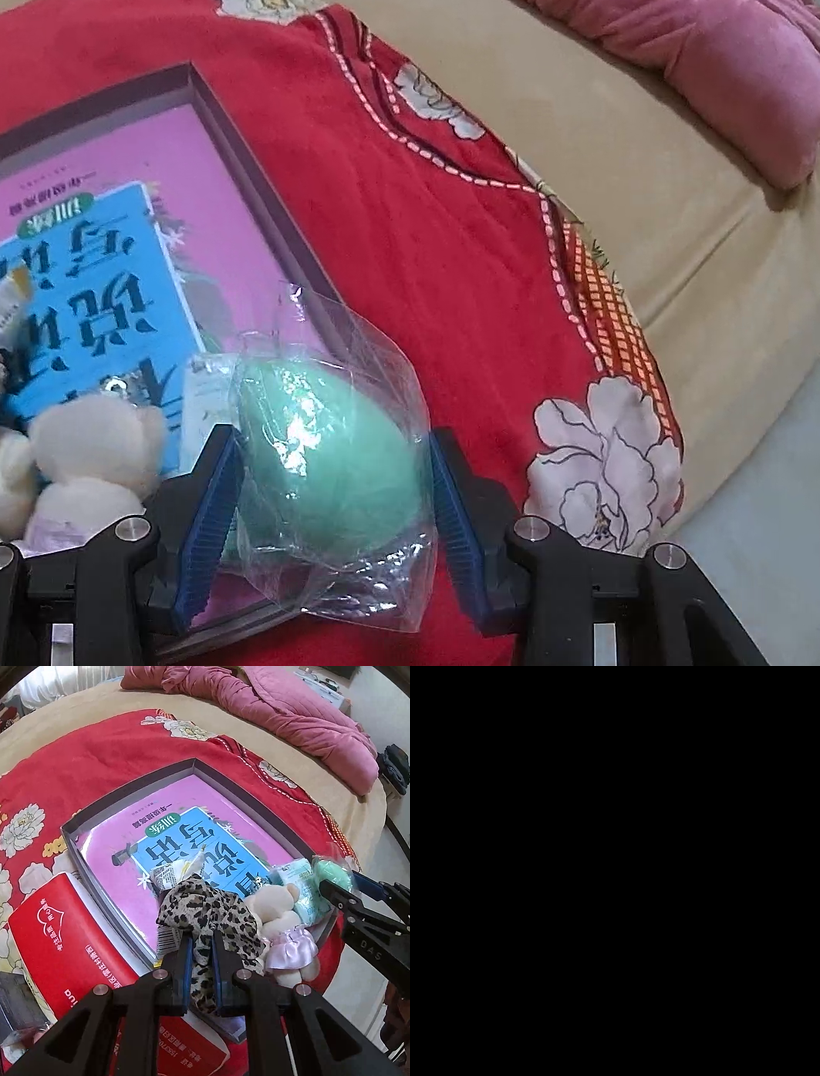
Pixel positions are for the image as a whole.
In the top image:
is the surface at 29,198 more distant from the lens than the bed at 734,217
No.
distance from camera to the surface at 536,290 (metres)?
Looks like 0.226 metres.
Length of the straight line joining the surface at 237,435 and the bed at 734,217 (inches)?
I'd say 14.4 inches.
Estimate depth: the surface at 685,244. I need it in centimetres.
Estimated at 27.1 centimetres.
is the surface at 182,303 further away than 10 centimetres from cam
Yes.
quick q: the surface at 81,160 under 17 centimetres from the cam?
No.
